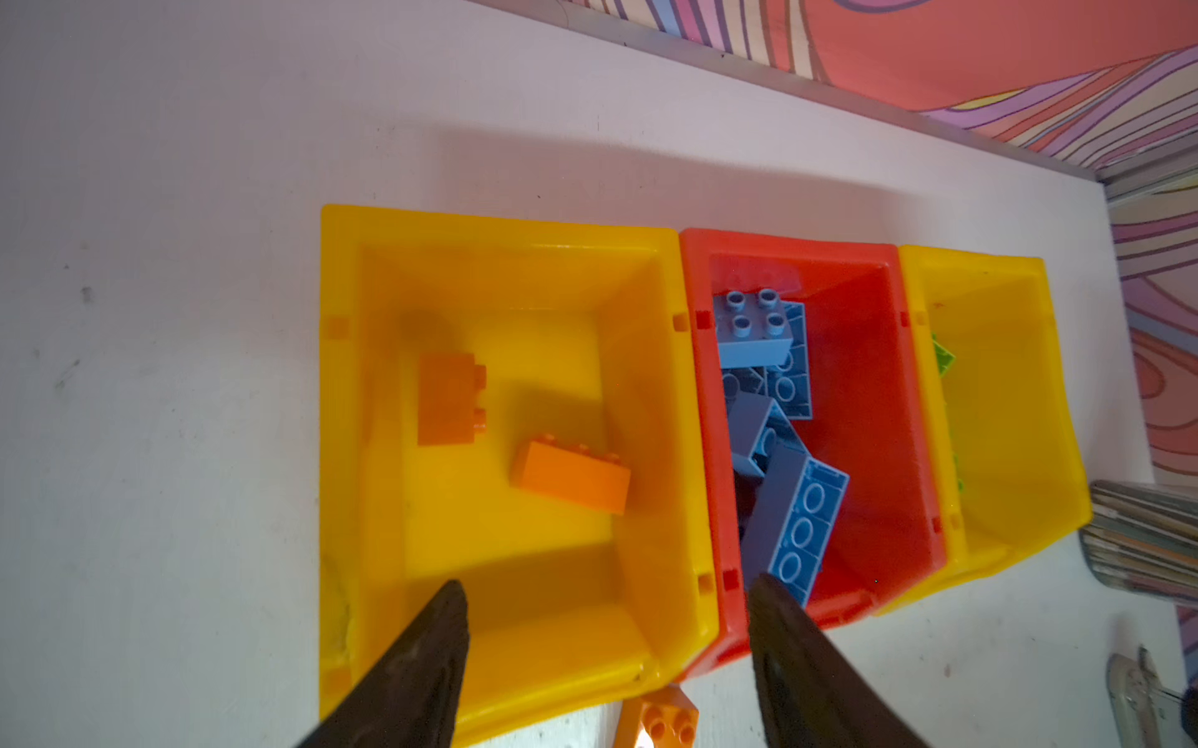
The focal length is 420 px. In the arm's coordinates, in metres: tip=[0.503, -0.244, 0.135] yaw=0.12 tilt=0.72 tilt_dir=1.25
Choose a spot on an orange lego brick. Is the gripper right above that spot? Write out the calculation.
Orange lego brick: at (555, 471)
Where the gripper would land: (514, 523)
Error right in the image ≈ 0.011 m
Error up in the image ≈ 0.025 m
Image right, in the arm's axes = (cos(yaw), sin(yaw)) = (cos(0.12), sin(0.12)) = (0.993, 0.120)
Image up, in the arm's axes = (-sin(yaw), cos(yaw)) = (-0.120, 0.993)
Move = error right × image right + error up × image up = 0.011 × (0.993, 0.120) + 0.025 × (-0.120, 0.993) = (0.008, 0.026) m
Target = tip + move = (0.503, -0.244) + (0.008, 0.026) = (0.511, -0.218) m
Length of the move = √(0.008² + 0.026²) = 0.027 m
Lined up (within 0.02 m)? 0.027 ≥ 0.02, so no
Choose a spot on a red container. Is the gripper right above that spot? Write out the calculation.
Red container: at (863, 432)
Where the gripper would land: (514, 523)
Error right in the image ≈ 0.164 m
Error up in the image ≈ 0.041 m
Image right, in the arm's axes = (cos(yaw), sin(yaw)) = (cos(0.12), sin(0.12)) = (0.993, 0.120)
Image up, in the arm's axes = (-sin(yaw), cos(yaw)) = (-0.120, 0.993)
Move = error right × image right + error up × image up = 0.164 × (0.993, 0.120) + 0.041 × (-0.120, 0.993) = (0.158, 0.060) m
Target = tip + move = (0.503, -0.244) + (0.158, 0.060) = (0.661, -0.184) m
Length of the move = √(0.158² + 0.060²) = 0.169 m
Lined up (within 0.02 m)? 0.169 ≥ 0.02, so no
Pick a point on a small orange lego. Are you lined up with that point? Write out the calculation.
Small orange lego: at (659, 712)
Where the gripper would land: (514, 523)
Error right in the image ≈ 0.068 m
Error up in the image ≈ -0.081 m
Image right, in the arm's axes = (cos(yaw), sin(yaw)) = (cos(0.12), sin(0.12)) = (0.993, 0.120)
Image up, in the arm's axes = (-sin(yaw), cos(yaw)) = (-0.120, 0.993)
Move = error right × image right + error up × image up = 0.068 × (0.993, 0.120) + (-0.081) × (-0.120, 0.993) = (0.077, -0.072) m
Target = tip + move = (0.503, -0.244) + (0.077, -0.072) = (0.580, -0.316) m
Length of the move = √(0.077² + (-0.072)²) = 0.105 m
Lined up (within 0.02 m)? 0.105 ≥ 0.02, so no
